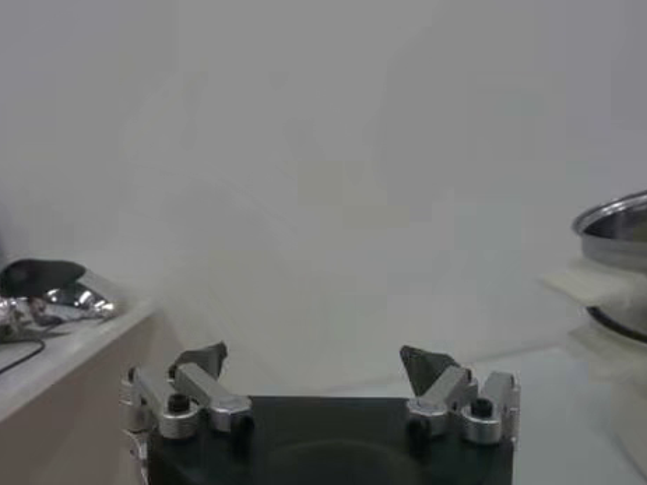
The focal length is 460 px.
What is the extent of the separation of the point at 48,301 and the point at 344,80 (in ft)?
1.731

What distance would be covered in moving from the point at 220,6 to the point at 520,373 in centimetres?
64.9

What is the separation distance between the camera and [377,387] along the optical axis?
68.2cm

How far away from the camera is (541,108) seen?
24.76 inches

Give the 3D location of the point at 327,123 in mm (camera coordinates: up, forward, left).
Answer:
(168, 654, -5)

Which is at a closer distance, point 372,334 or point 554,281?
point 554,281

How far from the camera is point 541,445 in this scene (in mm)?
479

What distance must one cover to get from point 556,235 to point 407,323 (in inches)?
9.50

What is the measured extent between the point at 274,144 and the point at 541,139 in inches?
14.46

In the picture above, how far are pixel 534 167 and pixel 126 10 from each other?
0.621m

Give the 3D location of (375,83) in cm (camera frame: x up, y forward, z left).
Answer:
(22.1, 64.1, -7.1)

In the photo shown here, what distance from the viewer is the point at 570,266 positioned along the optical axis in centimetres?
38.9

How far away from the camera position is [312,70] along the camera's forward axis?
644 millimetres

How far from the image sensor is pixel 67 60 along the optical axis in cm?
66.6

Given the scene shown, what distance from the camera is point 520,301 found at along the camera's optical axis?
0.671 m

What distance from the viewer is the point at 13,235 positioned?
0.718 m

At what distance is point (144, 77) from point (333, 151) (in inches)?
11.82

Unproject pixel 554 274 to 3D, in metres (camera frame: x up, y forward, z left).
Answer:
(-0.027, 0.389, -0.190)

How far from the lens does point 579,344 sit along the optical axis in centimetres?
39.1

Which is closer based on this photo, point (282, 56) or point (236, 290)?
point (282, 56)
